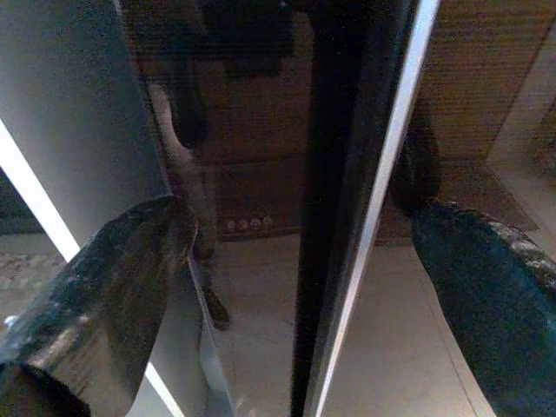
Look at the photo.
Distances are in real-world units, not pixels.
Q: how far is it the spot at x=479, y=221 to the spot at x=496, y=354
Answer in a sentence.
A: The segment joining the spot at x=479, y=221 and the spot at x=496, y=354 has a length of 1.0 in.
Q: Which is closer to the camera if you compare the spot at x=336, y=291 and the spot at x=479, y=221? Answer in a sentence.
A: Between the spot at x=336, y=291 and the spot at x=479, y=221, the one that comes first in depth is the spot at x=479, y=221.
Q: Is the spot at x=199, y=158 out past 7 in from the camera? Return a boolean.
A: false
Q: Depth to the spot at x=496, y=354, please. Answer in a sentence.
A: Looking through the camera, the spot at x=496, y=354 is about 2.7 in away.
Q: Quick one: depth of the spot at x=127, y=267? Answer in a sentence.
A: The spot at x=127, y=267 is at a depth of 2.5 in.
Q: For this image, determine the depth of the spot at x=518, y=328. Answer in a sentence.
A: The photo places the spot at x=518, y=328 at a depth of 2.4 in.
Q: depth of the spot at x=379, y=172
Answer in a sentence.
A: Measured from the camera, the spot at x=379, y=172 is 3.1 in away.
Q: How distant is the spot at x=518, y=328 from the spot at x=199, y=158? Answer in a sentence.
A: The direct distance between the spot at x=199, y=158 and the spot at x=518, y=328 works out to 3.0 in.
